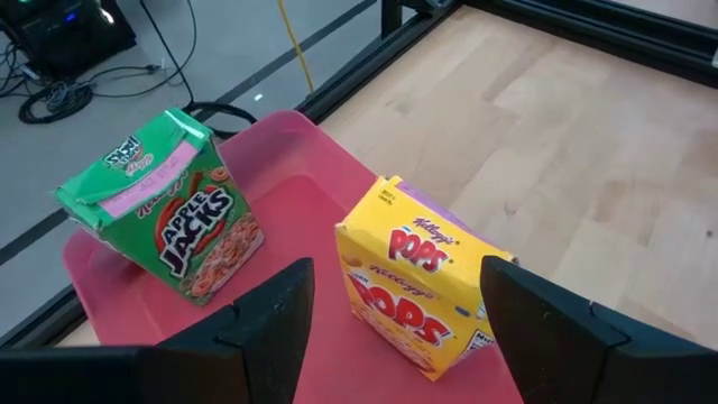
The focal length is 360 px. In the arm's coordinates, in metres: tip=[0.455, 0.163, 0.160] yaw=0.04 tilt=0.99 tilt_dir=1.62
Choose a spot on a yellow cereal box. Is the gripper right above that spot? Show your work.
Yellow cereal box: pixel (412, 253)
Going straight down, the gripper lands at: (381, 381)
Error right in the picture: about 0.010 m
Error up in the picture: about 0.023 m
Picture right, in the arm's axes = (cos(yaw), sin(yaw)) = (cos(0.04), sin(0.04)) = (0.999, 0.040)
Picture up, in the arm's axes = (-sin(yaw), cos(yaw)) = (-0.040, 0.999)
Move = error right * picture right + error up * picture up = 0.010 * (0.999, 0.040) + 0.023 * (-0.040, 0.999) = (0.009, 0.023) m
New position = tip + move = (0.455, 0.163) + (0.009, 0.023) = (0.464, 0.186) m
Length of the move = sqrt(0.009^2 + 0.023^2) = 0.025 m
Lined up (within 0.02 m)? 0.025 >= 0.02, so no
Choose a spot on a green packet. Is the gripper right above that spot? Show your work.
Green packet: pixel (155, 200)
Going straight down, the gripper lands at: (381, 381)
Error right in the picture: about -0.120 m
Error up in the picture: about 0.067 m
Picture right, in the arm's axes = (cos(yaw), sin(yaw)) = (cos(0.04), sin(0.04)) = (0.999, 0.040)
Picture up, in the arm's axes = (-sin(yaw), cos(yaw)) = (-0.040, 0.999)
Move = error right * picture right + error up * picture up = -0.120 * (0.999, 0.040) + 0.067 * (-0.040, 0.999) = (-0.123, 0.062) m
New position = tip + move = (0.455, 0.163) + (-0.123, 0.062) = (0.332, 0.225) m
Length of the move = sqrt((-0.123)^2 + 0.062^2) = 0.138 m
Lined up (within 0.02 m)? 0.138 >= 0.02, so no
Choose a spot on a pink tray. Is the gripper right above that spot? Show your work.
Pink tray: pixel (303, 181)
Going straight down, the gripper lands at: (381, 381)
Error right in the picture: about -0.065 m
Error up in the picture: about 0.163 m
Picture right, in the arm's axes = (cos(yaw), sin(yaw)) = (cos(0.04), sin(0.04)) = (0.999, 0.040)
Picture up, in the arm's axes = (-sin(yaw), cos(yaw)) = (-0.040, 0.999)
Move = error right * picture right + error up * picture up = -0.065 * (0.999, 0.040) + 0.163 * (-0.040, 0.999) = (-0.071, 0.160) m
New position = tip + move = (0.455, 0.163) + (-0.071, 0.160) = (0.384, 0.323) m
Length of the move = sqrt((-0.071)^2 + 0.160^2) = 0.175 m
Lined up (within 0.02 m)? 0.175 >= 0.02, so no
